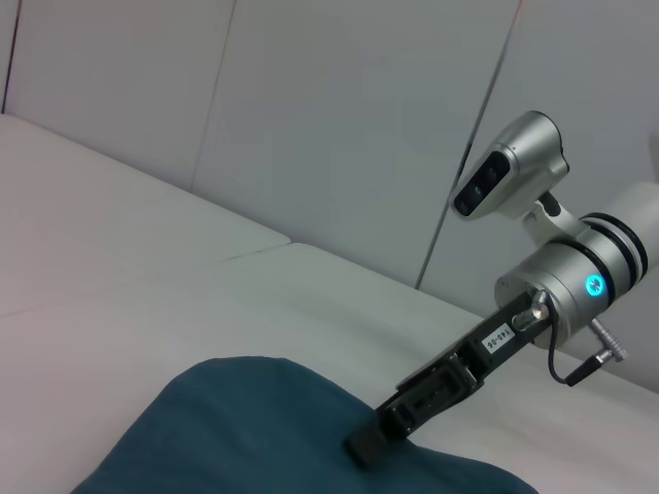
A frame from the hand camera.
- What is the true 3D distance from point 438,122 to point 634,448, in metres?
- about 0.443 metres
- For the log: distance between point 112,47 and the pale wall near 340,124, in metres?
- about 0.395 metres
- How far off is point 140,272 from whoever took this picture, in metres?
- about 0.612 metres
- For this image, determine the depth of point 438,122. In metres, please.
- about 0.816 metres
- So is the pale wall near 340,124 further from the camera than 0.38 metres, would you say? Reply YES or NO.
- YES
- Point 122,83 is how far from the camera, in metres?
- about 0.988 metres
